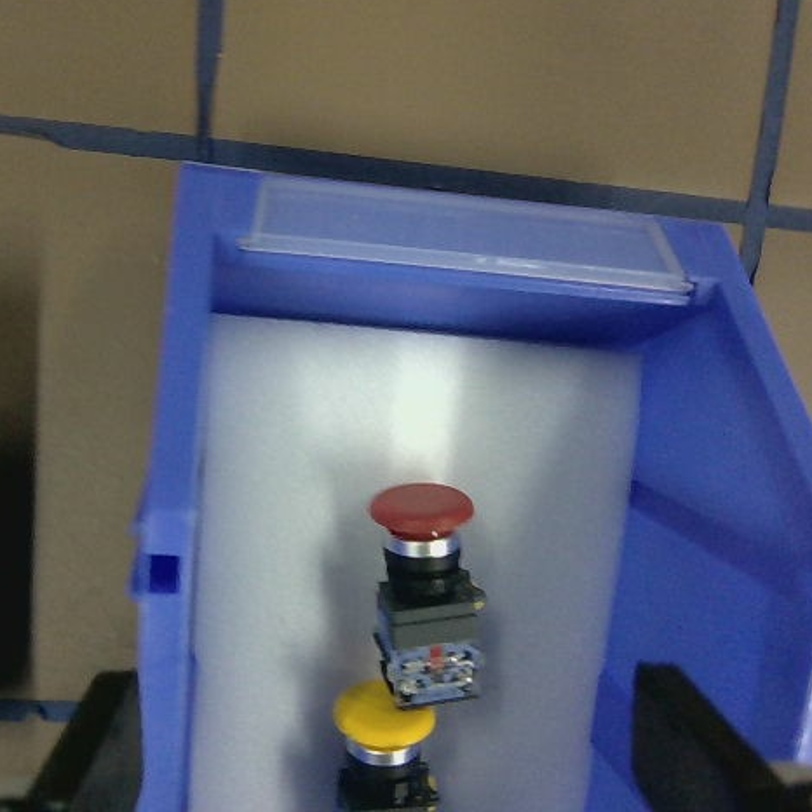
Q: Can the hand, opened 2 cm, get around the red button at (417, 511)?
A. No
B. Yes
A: A. No
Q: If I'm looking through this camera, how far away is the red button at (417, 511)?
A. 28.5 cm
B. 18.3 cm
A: A. 28.5 cm
